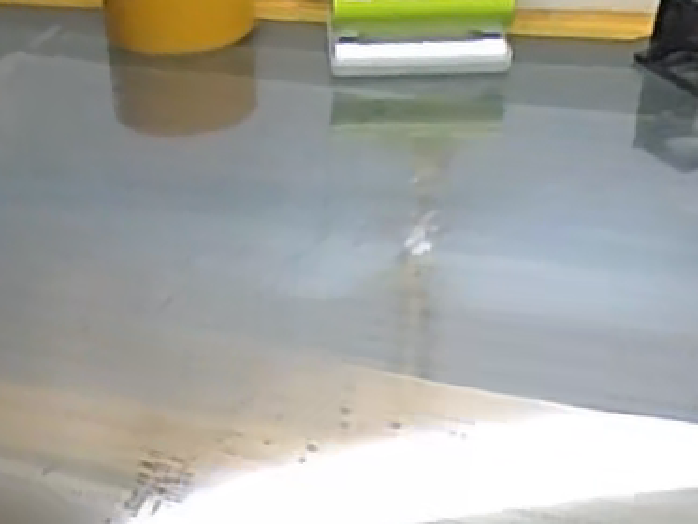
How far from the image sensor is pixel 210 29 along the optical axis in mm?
707

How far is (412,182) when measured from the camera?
795 millimetres

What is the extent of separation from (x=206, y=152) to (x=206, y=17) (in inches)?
3.66

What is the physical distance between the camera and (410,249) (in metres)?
0.826

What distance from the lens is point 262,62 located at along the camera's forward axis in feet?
2.481

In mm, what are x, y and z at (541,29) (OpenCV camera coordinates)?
(106, -131, 674)

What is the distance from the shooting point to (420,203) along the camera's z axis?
0.813 meters

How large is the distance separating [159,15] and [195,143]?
0.092 metres

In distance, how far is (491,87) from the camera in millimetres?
677

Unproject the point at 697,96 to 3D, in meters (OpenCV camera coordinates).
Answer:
(0.191, -0.092, 0.680)

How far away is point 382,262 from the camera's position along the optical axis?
803 millimetres

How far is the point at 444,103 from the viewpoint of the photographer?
0.683 m

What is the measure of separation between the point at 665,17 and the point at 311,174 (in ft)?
0.791

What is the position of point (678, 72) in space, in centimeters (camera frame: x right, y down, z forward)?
(17.7, -10.4, 66.8)

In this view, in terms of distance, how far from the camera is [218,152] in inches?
29.92
